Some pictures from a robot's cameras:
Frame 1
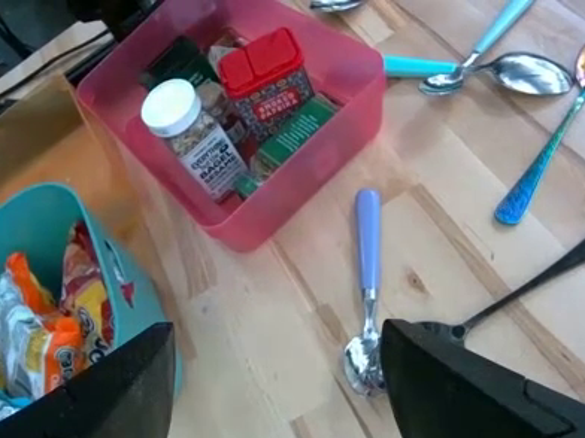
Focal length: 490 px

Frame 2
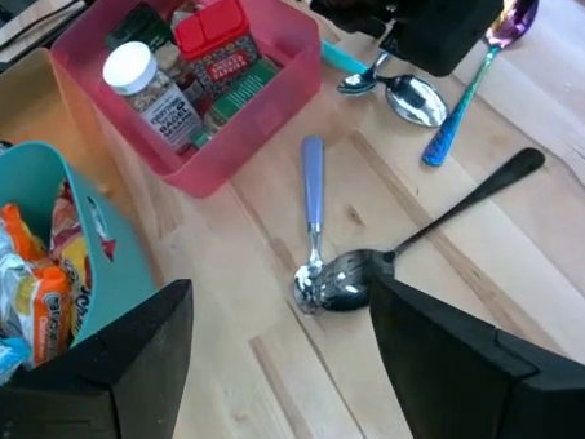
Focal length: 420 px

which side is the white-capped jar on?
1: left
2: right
1: left
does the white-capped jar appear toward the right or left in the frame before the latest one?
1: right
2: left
2: left
